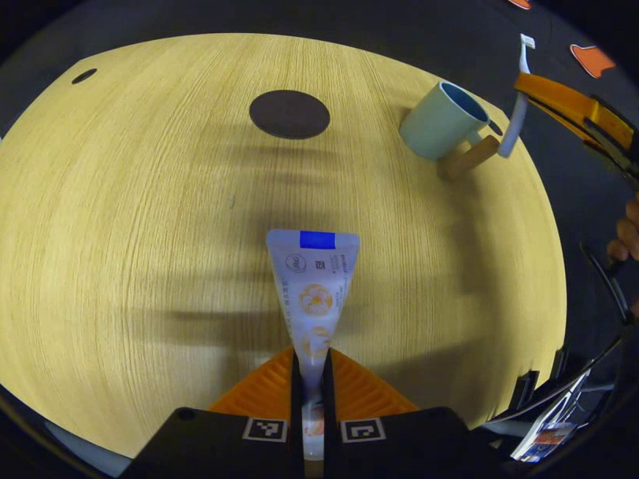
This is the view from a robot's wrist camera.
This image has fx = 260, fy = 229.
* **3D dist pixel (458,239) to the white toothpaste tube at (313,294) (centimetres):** 20.2
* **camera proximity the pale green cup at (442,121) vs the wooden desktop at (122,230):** wooden desktop
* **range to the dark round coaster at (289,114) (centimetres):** 22.4
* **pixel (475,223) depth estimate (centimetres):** 25.7
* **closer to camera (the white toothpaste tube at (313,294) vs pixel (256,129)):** white toothpaste tube at (313,294)
